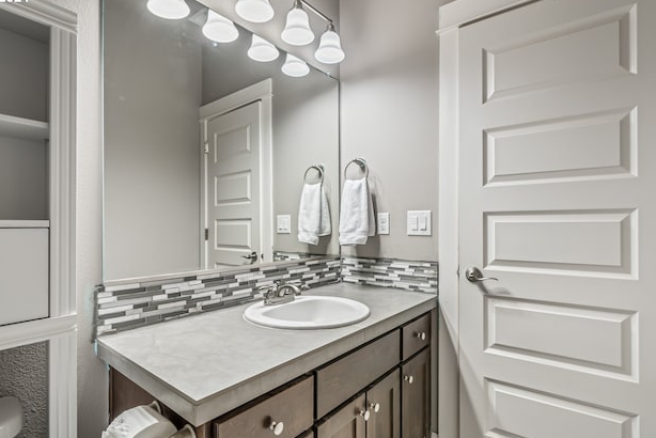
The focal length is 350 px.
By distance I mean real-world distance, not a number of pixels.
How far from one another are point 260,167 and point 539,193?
3.88 feet

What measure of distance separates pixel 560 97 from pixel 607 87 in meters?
0.14

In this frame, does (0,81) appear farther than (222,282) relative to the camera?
No

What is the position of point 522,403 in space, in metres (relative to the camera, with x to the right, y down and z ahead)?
(0.78, 0.74, 1.45)

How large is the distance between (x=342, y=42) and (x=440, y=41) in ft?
2.05

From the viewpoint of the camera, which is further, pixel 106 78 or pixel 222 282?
pixel 222 282

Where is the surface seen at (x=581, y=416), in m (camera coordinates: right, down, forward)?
(0.94, 0.73, 1.34)

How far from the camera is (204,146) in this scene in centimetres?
141

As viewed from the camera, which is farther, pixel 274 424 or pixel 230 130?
pixel 230 130

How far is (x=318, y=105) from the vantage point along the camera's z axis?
1976 millimetres

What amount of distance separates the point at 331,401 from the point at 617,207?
1.18m

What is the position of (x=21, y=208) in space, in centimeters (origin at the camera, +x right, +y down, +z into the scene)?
(-78, -3, 89)

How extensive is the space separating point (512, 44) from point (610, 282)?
990 mm

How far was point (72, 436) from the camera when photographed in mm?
862

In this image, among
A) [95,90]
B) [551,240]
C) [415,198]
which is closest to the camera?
[95,90]

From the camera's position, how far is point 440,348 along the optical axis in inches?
65.5

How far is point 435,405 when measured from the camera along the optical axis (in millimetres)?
1693

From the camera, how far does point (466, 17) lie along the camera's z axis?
156cm

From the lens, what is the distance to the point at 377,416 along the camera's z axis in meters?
1.28

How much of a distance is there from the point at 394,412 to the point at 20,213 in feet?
4.52

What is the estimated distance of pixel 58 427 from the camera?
84 centimetres

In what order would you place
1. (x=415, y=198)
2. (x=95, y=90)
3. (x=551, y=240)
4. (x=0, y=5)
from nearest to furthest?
(x=0, y=5), (x=95, y=90), (x=551, y=240), (x=415, y=198)

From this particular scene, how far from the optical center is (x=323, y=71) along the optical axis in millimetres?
1982
